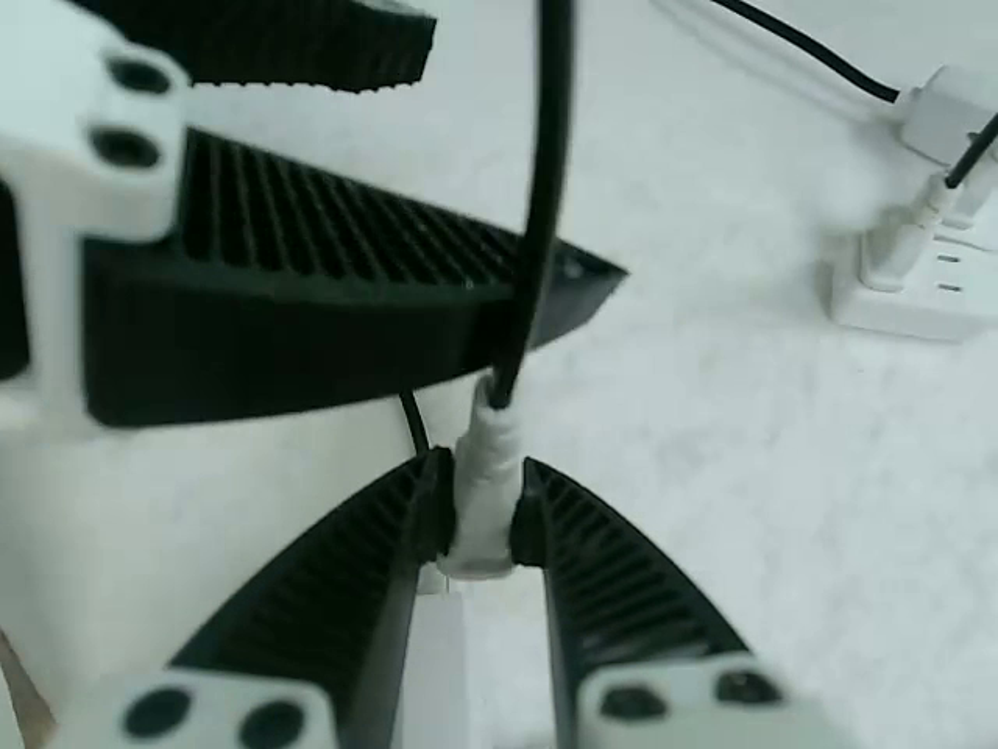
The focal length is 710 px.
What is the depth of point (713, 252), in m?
0.270
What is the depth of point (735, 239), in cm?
27.2
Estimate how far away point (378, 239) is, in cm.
8.6
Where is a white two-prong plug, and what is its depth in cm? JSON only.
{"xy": [482, 468], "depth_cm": 11.7}
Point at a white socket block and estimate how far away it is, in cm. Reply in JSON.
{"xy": [435, 654], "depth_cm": 21.1}
